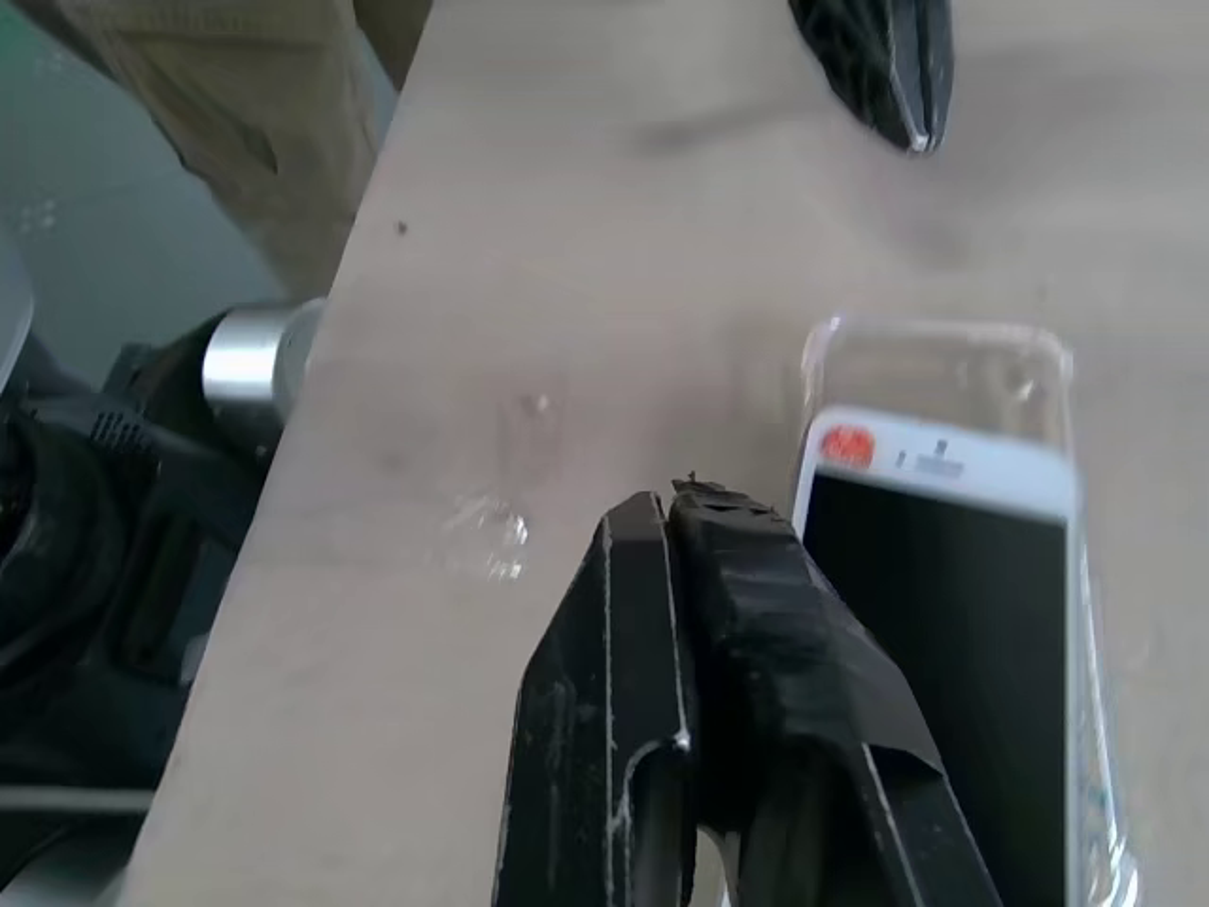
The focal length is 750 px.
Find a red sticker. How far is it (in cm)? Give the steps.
Location: (845, 444)
Opposite edges: (822, 440), (873, 450)
Apparent size = sqrt((873 - 822)^2 + (450 - 440)^2) = 52 px
Real size: about 1.1 cm
Depth = focal length * real size / apparent size = 750 * 1.1 / 52 = 15.9 cm
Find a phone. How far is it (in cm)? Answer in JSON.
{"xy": [941, 528], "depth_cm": 15.1}
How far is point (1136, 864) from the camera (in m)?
0.13
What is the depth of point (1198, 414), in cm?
16.8
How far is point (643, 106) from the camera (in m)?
0.23
